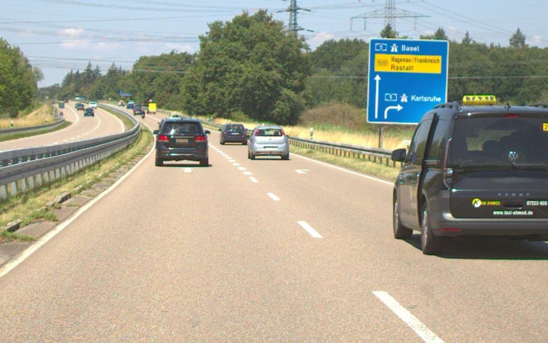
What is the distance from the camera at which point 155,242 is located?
2178 cm

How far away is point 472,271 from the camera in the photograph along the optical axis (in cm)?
1823

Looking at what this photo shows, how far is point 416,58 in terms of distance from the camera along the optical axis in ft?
245

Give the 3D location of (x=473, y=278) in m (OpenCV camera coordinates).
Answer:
(1.96, 1.04, 17.55)

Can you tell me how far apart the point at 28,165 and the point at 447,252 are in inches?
528

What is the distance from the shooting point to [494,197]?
19.6 m

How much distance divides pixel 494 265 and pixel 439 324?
18.9ft

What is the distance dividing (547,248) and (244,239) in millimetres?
3750

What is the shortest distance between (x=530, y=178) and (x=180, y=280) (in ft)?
15.6

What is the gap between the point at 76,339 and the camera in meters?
12.3

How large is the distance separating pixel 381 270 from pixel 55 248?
438cm

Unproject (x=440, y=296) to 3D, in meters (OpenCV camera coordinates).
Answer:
(1.46, 1.09, 15.68)

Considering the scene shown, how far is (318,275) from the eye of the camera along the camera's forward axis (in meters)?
17.6

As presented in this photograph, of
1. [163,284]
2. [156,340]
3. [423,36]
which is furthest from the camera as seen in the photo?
[423,36]

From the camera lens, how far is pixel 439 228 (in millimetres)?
21697

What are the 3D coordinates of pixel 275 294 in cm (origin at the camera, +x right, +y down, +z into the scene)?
(1, 107, 1572)

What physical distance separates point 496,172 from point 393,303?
5047 mm

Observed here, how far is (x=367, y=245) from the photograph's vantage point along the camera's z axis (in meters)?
21.6

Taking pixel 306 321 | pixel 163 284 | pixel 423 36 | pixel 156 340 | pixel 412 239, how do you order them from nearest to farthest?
pixel 156 340 < pixel 306 321 < pixel 163 284 < pixel 412 239 < pixel 423 36

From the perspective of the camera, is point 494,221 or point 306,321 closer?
point 306,321

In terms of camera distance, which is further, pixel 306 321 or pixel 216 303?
pixel 216 303

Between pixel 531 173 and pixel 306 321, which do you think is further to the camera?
pixel 531 173

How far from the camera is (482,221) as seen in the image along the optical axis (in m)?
19.6
